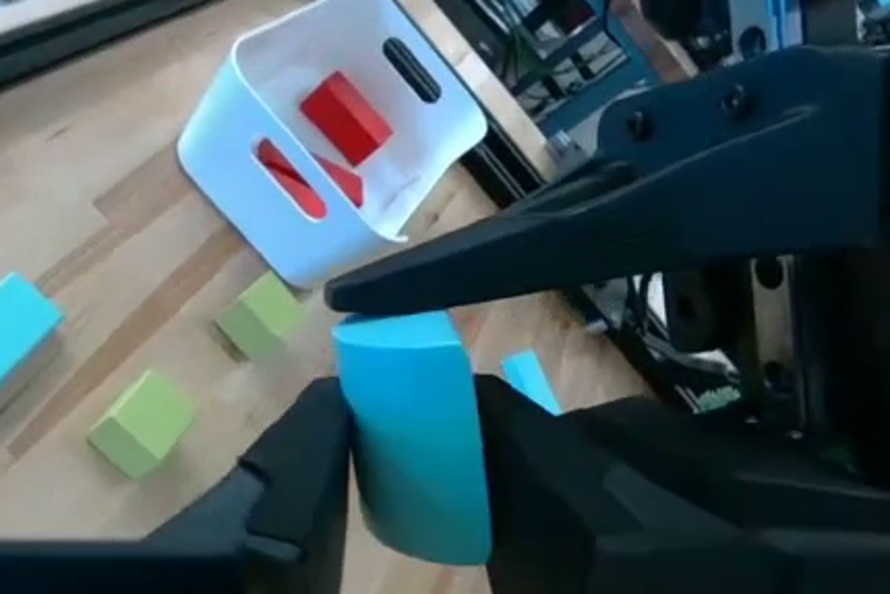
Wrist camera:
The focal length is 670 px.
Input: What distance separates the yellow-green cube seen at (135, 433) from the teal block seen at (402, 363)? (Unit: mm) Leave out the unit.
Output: 214
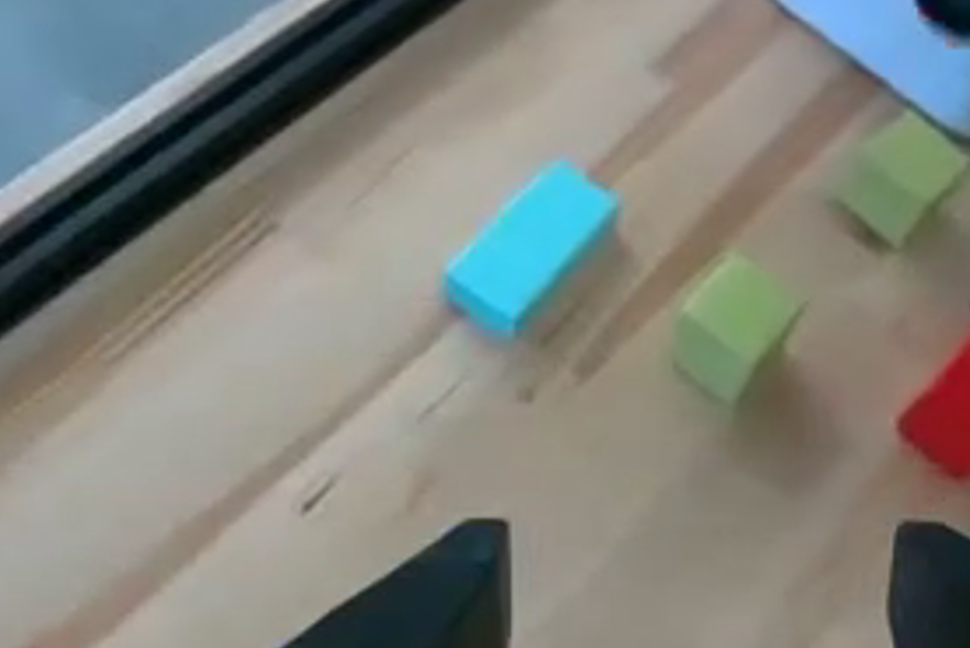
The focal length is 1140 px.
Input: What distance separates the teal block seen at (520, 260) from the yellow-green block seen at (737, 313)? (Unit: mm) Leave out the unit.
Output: 71
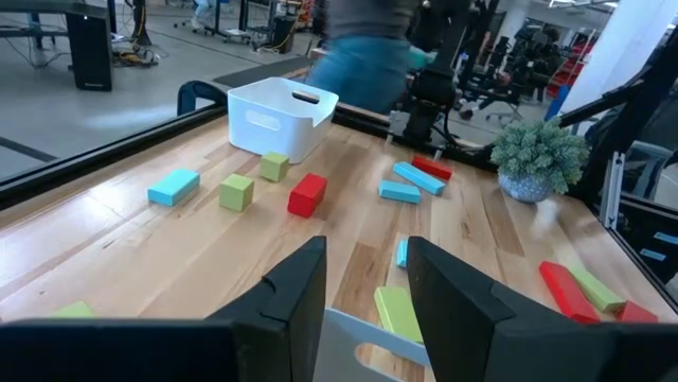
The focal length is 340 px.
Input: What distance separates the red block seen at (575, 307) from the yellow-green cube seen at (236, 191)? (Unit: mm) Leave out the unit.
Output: 382
